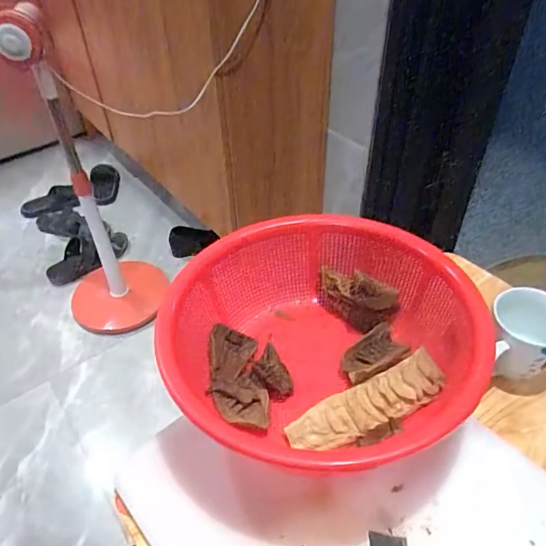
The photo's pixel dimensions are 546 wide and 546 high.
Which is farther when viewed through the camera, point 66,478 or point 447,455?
point 66,478

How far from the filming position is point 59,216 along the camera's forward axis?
1668mm

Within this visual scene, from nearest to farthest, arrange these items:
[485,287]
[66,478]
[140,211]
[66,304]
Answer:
[485,287] < [66,478] < [66,304] < [140,211]

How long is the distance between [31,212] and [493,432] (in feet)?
5.619

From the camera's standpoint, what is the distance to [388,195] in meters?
1.495

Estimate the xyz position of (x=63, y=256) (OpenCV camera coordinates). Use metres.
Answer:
(-0.690, -0.054, 1.555)

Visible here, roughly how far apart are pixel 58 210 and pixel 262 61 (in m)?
0.998

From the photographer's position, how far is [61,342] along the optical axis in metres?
1.291

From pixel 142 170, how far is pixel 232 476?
155.0cm

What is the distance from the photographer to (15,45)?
0.875 metres

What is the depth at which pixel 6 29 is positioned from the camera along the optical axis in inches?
33.67

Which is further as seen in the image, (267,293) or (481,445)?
(267,293)

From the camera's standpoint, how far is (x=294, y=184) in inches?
62.13

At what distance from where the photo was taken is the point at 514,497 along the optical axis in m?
0.446

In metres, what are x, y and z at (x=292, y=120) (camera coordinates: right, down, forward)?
(0.053, -0.418, 1.295)

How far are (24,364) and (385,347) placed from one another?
105.0 cm

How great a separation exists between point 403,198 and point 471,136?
26.9 centimetres

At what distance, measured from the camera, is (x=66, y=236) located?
1596 millimetres

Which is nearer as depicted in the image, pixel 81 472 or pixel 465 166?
pixel 81 472

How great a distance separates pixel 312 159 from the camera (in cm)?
146.1

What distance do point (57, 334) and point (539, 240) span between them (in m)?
1.642

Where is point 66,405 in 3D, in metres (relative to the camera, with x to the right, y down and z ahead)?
(-0.495, 0.318, 1.131)

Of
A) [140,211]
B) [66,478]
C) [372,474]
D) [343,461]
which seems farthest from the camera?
[140,211]
